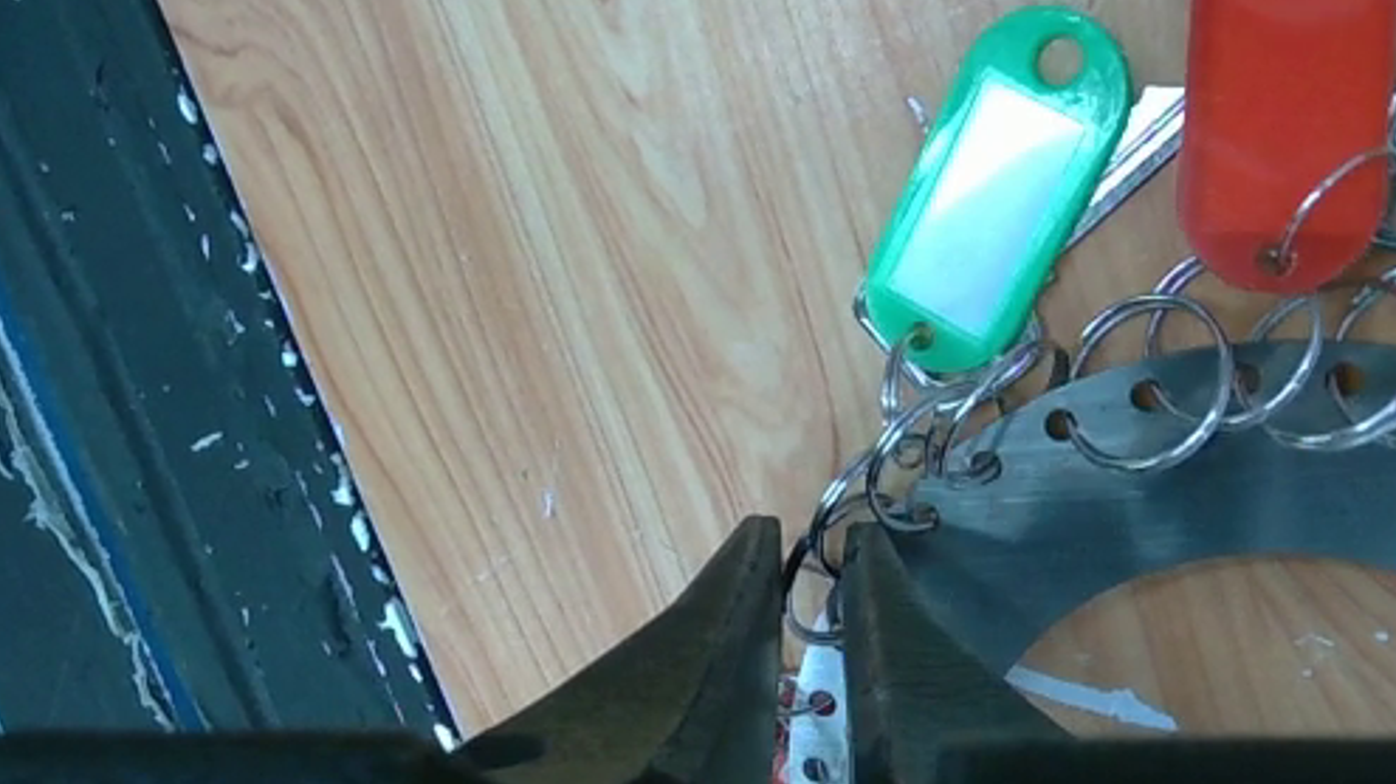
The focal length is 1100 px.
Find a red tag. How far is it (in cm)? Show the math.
Pixel: (1293, 23)
Opposite edges: (1189, 65), (1395, 80)
Span in pixels = sqrt((1395 - 1189)^2 + (80 - 65)^2) = 207 px
True span: about 2.3 cm
Distance = focal length * true span / span in pixels = 1100 * 2.3 / 207 = 12.2 cm
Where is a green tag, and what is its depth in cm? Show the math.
Pixel: (1022, 142)
Opposite edges: (912, 357), (1084, 14)
Span in pixels = sqrt((1084 - 912)^2 + (357 - 14)^2) = 384 px
True span: about 4.9 cm
Distance = focal length * true span / span in pixels = 1100 * 4.9 / 384 = 14.0 cm
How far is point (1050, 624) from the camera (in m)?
0.153
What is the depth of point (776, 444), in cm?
16.4
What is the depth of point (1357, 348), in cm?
13.2
